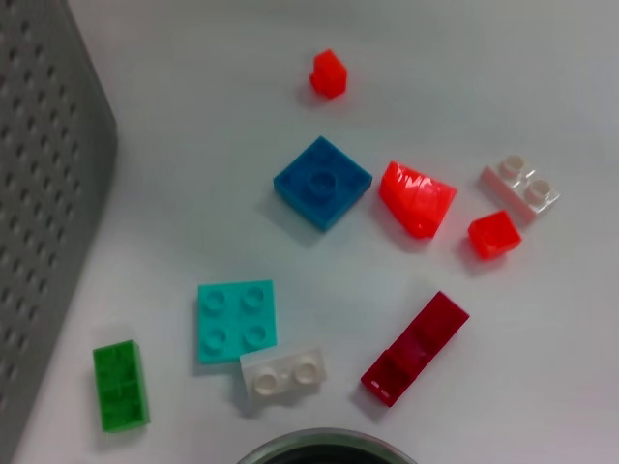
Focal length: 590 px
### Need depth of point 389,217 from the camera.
26.4 cm

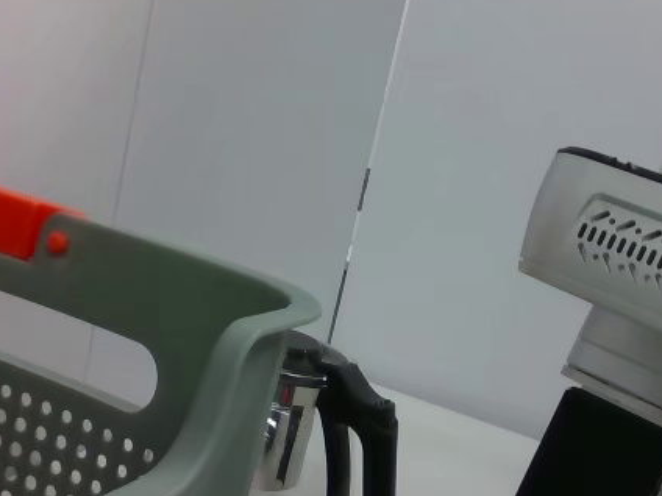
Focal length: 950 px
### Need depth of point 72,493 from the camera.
35.1 cm

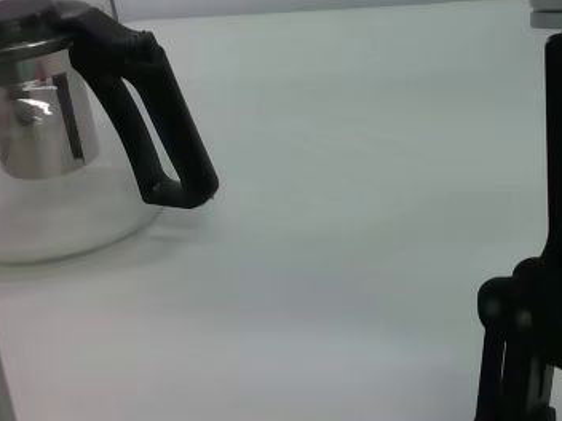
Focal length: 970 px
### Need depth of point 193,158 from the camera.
47.8 cm

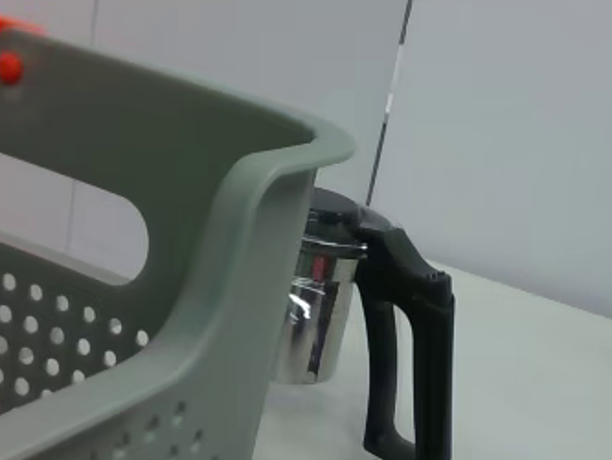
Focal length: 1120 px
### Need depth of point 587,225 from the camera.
84.7 cm

